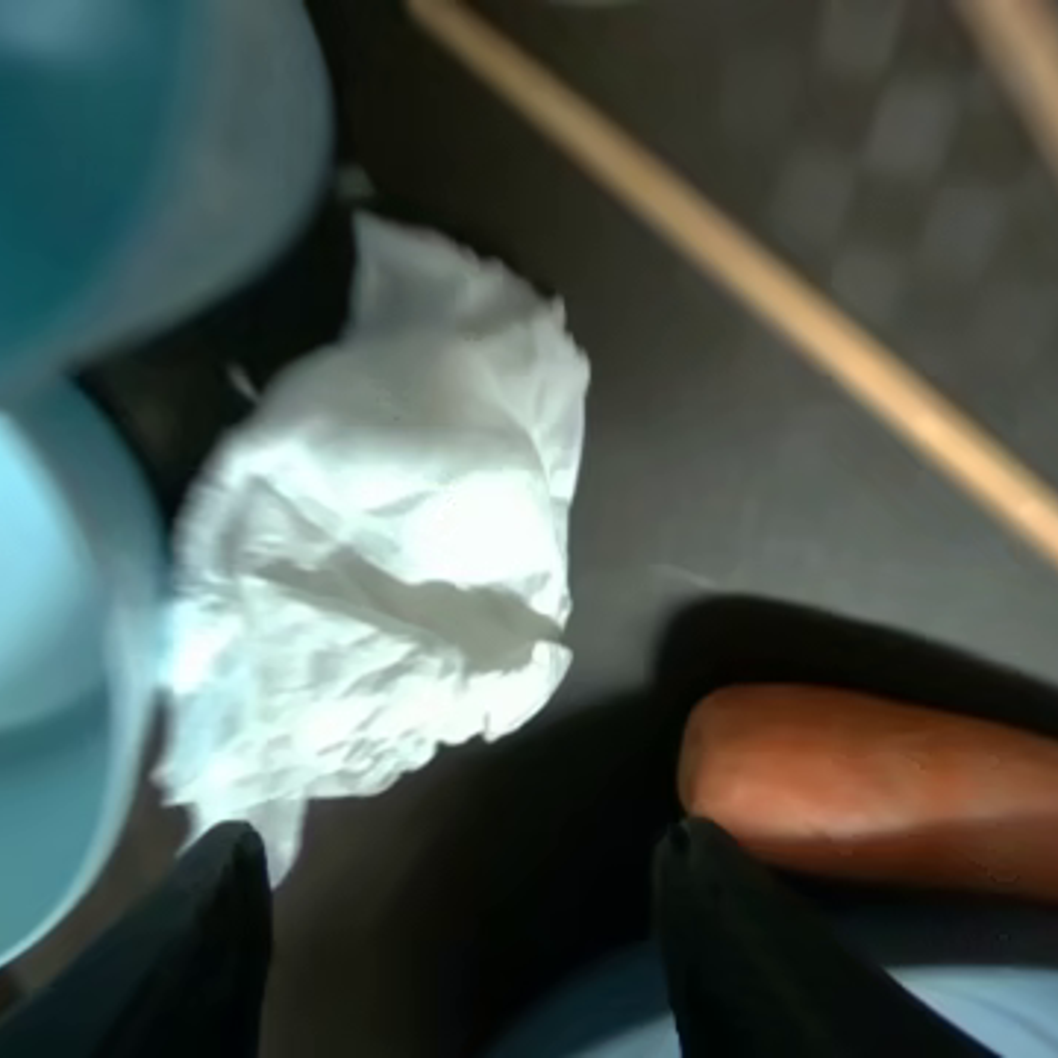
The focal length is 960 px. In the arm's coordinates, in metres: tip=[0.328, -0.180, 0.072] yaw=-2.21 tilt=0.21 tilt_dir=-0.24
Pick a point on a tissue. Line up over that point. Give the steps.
Tissue: at (368, 612)
Where the gripper would land: (495, 606)
Gap right in the picture ≈ -0.015 m
Gap up in the picture ≈ 0.015 m
Picture right, in the arm's axes = (cos(yaw), sin(yaw)) = (cos(-2.21), sin(-2.21)) = (-0.597, -0.803)
Picture up, in the arm's axes = (-sin(yaw), cos(yaw)) = (0.803, -0.597)
Move = gap right · picture right + gap up · picture up = -0.015 · (-0.597, -0.803) + 0.015 · (0.803, -0.597) = (0.021, 0.003) m
Target = tip + move = (0.328, -0.180) + (0.021, 0.003) = (0.349, -0.177) m
Distance to move = √(0.021² + 0.003²) = 0.021 m
Lined up already (within 0.02 m)? 0.021 ≥ 0.02, so no
